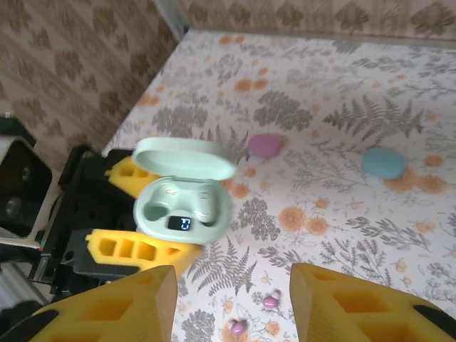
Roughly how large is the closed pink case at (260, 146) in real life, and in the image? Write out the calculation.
Actual size: about 6.1 cm
Opposite edges: (248, 146), (281, 146)
Size in the image = 281 - 248 = 33 px
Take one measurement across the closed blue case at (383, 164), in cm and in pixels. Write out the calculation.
Actual size: about 4.8 cm
Opposite edges: (382, 179), (385, 148)
Size in the image = sqrt((385 - 382)^2 + (179 - 148)^2) = 31 px
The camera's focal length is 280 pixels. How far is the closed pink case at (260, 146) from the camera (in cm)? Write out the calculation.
Depth = focal length * actual size / size in the image = 280 * 6.1 / 33 = 51.8 cm
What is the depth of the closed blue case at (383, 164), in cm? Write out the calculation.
Depth = focal length * actual size / size in the image = 280 * 4.8 / 31 = 43.4 cm
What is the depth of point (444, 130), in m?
0.428
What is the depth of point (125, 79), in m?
0.771
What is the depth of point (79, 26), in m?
0.636
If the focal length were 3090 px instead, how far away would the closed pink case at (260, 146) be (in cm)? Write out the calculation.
Depth = focal length * actual size / size in the image = 3090 * 6.1 / 33 = 571.2 cm
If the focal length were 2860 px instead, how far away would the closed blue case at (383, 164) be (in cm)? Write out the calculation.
Depth = focal length * actual size / size in the image = 2860 * 4.8 / 31 = 442.8 cm
